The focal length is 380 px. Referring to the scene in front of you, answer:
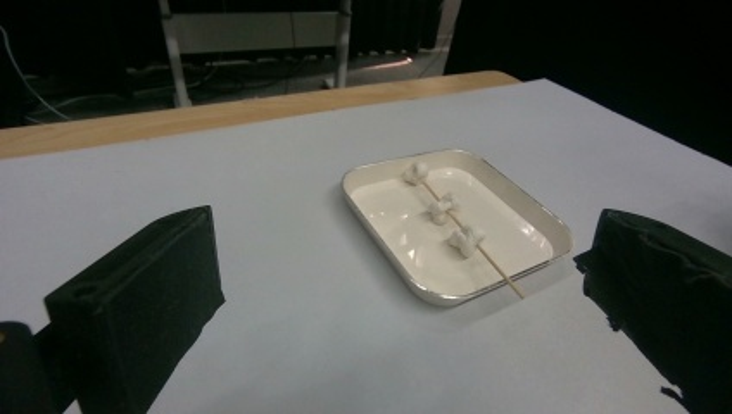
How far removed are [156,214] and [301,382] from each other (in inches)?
6.88

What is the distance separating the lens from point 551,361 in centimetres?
22.8

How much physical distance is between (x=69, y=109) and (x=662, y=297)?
1.989 m

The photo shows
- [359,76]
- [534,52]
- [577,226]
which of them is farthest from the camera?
[359,76]

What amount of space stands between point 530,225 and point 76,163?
15.58 inches

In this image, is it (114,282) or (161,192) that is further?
(161,192)

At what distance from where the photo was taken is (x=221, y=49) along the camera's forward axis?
62.69 inches

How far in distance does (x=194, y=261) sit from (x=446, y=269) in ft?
0.719

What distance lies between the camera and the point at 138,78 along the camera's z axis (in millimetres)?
1755

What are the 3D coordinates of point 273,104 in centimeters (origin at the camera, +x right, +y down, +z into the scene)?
(-12.0, -13.4, 48.6)

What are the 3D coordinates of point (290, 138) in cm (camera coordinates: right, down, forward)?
(-7.9, -7.2, 39.2)

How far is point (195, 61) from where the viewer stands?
6.160 feet

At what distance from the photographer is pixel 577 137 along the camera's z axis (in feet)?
1.542

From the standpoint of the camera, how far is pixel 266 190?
0.322m

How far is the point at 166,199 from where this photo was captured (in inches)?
11.80

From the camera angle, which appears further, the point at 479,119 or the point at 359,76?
the point at 359,76

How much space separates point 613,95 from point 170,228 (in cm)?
107.6

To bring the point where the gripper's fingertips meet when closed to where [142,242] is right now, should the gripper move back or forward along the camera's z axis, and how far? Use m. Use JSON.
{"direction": "back", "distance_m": 0.042}

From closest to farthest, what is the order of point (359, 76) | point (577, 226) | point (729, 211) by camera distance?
point (577, 226) → point (729, 211) → point (359, 76)

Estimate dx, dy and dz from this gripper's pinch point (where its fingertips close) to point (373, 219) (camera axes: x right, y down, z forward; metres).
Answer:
(-0.003, 0.003, 0.193)

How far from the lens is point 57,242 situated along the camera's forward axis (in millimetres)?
255

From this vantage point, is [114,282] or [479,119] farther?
[479,119]

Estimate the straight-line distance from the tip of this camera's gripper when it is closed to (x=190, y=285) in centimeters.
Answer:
5.9

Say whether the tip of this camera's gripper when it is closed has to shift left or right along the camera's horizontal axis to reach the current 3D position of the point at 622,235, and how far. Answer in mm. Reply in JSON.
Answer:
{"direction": "right", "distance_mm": 42}

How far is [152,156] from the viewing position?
0.342 metres

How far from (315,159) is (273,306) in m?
0.171

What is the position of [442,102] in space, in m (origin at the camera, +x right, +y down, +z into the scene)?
(0.104, -0.142, 0.507)
